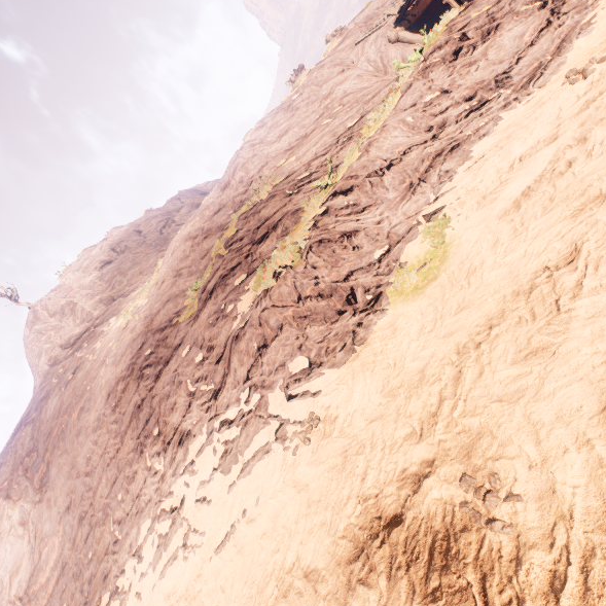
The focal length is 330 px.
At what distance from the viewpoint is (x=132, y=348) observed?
581 inches

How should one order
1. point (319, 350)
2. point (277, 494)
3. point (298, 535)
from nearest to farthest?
point (298, 535)
point (277, 494)
point (319, 350)

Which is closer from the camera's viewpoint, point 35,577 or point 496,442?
point 496,442

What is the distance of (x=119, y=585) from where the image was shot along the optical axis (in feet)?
28.8

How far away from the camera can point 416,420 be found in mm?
3195

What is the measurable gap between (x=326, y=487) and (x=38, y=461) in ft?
75.8

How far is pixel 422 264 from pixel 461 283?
1229 millimetres

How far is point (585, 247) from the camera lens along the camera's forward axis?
2.57 meters

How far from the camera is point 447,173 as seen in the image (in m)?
6.13

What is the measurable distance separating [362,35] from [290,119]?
565cm

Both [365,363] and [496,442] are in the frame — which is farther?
[365,363]

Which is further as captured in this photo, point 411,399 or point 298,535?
point 298,535

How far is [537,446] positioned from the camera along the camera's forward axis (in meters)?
1.95

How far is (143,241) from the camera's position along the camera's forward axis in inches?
1341

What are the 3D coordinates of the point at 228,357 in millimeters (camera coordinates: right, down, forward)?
(-1818, 1333, 8168)

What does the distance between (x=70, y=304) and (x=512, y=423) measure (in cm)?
3676

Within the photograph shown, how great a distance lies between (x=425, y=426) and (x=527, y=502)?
122cm

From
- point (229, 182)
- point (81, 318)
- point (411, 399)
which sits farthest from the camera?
point (81, 318)

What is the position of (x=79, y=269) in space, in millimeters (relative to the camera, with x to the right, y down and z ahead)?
(-22482, -3460, 33687)

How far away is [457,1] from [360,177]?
10232 mm

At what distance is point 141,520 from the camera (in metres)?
9.21

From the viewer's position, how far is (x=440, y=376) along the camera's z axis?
332 centimetres

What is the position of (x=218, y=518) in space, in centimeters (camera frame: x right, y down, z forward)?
(-141, 360, 561)
